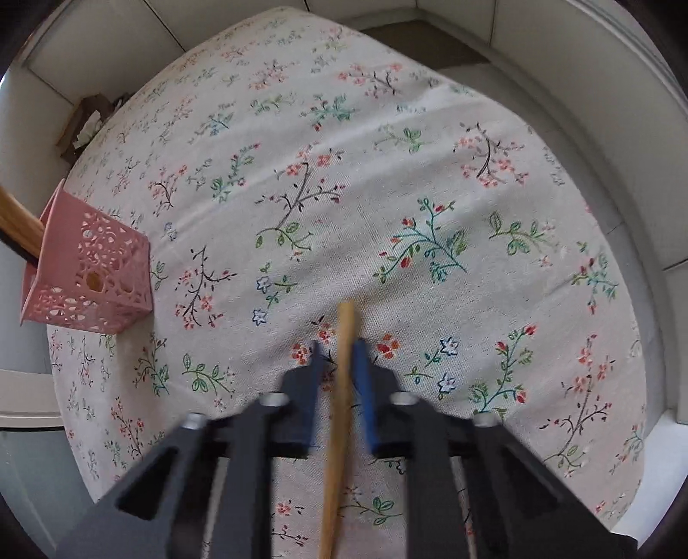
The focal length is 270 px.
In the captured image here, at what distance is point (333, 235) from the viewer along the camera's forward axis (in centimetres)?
13.8

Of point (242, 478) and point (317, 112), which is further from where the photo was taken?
point (317, 112)

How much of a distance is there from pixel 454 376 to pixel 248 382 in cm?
10.5

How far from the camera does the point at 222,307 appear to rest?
5.68 inches

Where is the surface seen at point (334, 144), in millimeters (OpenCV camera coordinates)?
(-3, -89, 151)

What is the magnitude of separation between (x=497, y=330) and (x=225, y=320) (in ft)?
0.474

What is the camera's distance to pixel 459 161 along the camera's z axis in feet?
0.426

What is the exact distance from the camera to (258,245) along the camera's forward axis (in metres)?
0.147

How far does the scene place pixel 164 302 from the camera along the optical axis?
0.156 m

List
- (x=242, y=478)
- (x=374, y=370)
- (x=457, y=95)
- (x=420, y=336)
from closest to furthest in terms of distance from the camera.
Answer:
(x=242, y=478) < (x=374, y=370) < (x=420, y=336) < (x=457, y=95)

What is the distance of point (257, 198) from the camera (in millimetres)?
155

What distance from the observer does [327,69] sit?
6.79 inches

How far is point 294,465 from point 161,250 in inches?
6.83

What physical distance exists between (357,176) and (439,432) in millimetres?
132

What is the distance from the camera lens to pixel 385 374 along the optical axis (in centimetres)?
9.6

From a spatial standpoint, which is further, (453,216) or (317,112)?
(317,112)

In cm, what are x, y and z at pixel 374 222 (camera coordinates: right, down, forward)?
(1.9, -3.3, 13.4)

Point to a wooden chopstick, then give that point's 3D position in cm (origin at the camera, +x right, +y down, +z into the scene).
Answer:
(342,386), at (0.2, 4.7, 11.8)
